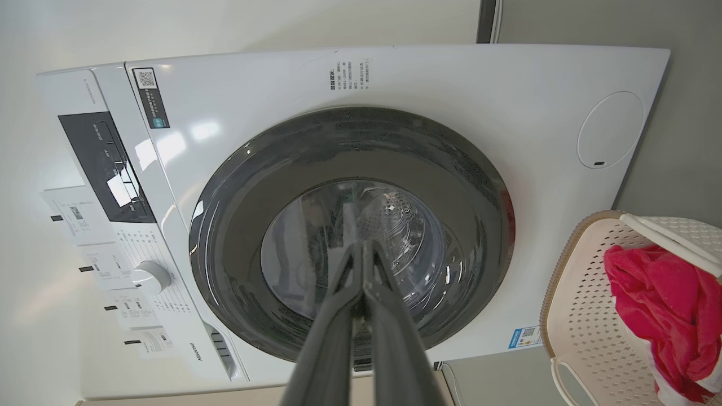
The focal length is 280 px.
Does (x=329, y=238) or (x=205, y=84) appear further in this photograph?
(x=329, y=238)

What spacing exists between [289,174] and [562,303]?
1.580 ft

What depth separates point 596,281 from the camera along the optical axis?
17.01 inches

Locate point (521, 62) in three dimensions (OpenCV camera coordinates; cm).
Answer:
(20.8, -20.7, 34.9)

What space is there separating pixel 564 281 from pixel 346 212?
368mm

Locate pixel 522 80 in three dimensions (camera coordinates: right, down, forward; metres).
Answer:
(0.216, -0.188, 0.360)

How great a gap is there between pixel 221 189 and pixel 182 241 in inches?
5.69

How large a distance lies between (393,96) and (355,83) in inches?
1.99

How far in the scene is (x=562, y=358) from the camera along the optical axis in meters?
0.477

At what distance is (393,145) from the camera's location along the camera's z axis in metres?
0.341

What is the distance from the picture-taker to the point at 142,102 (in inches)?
12.97

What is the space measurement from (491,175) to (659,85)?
309 millimetres

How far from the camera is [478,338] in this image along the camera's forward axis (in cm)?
54.7

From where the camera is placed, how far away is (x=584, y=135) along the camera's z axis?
0.406 m

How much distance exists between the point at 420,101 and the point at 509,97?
12.5 centimetres

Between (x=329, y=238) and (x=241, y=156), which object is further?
(x=329, y=238)

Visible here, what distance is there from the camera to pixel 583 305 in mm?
448

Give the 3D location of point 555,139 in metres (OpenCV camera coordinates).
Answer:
(0.292, -0.124, 0.404)

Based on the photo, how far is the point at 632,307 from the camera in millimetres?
381

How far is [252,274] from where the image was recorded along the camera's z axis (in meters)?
0.425
